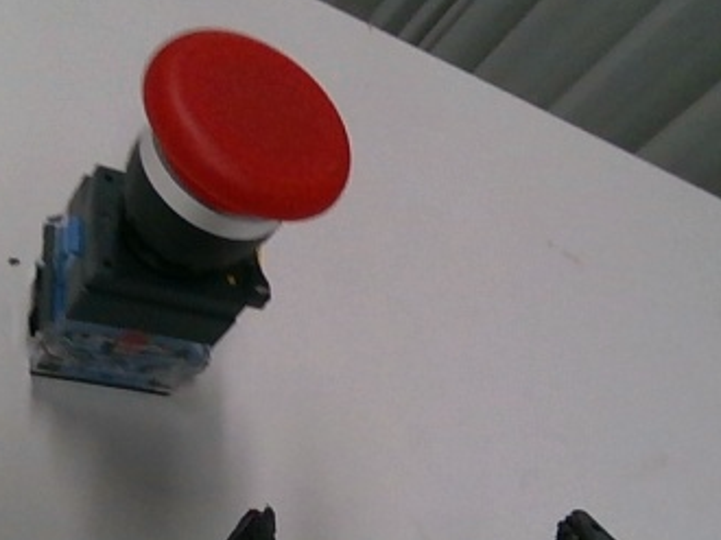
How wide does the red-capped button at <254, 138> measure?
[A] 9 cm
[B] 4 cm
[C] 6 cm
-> B
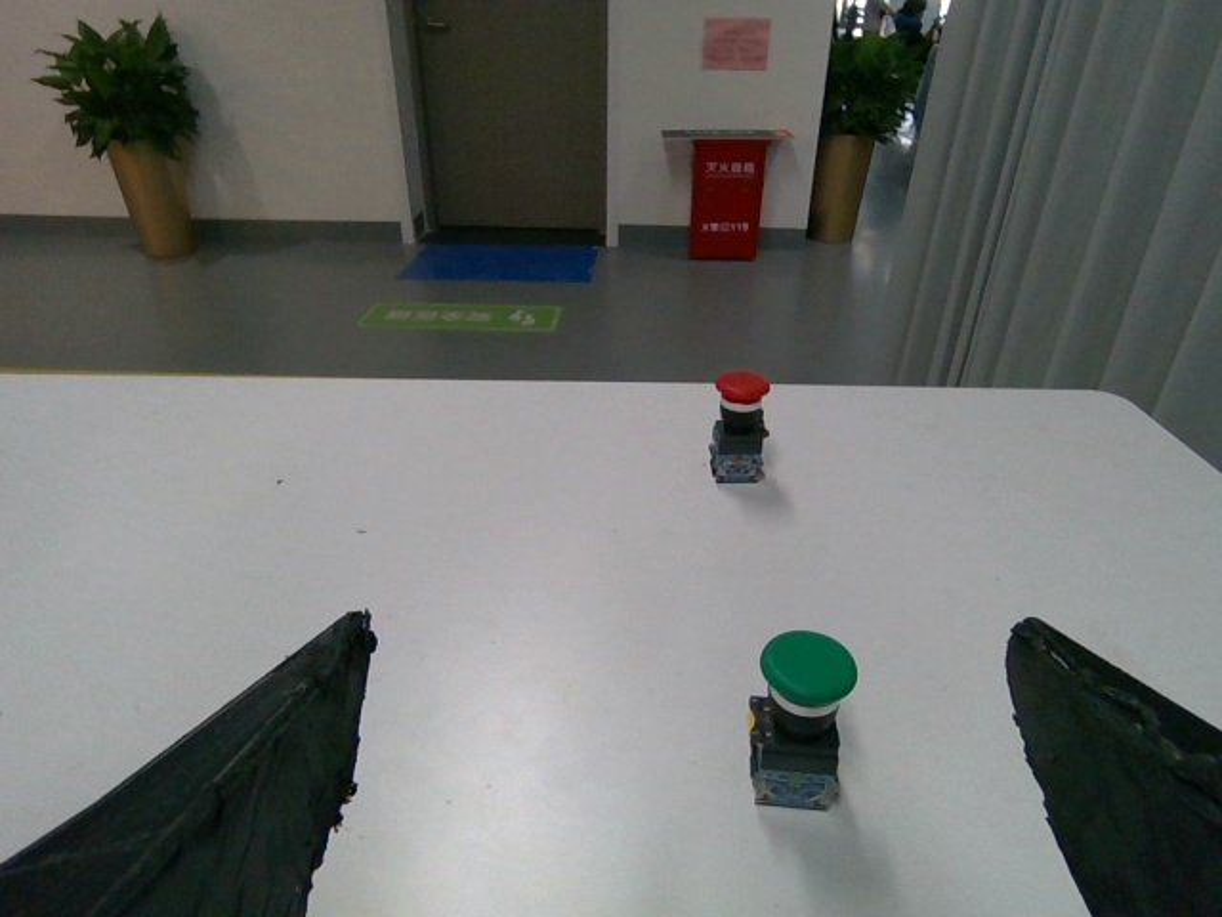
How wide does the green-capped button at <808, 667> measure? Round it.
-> 4 cm
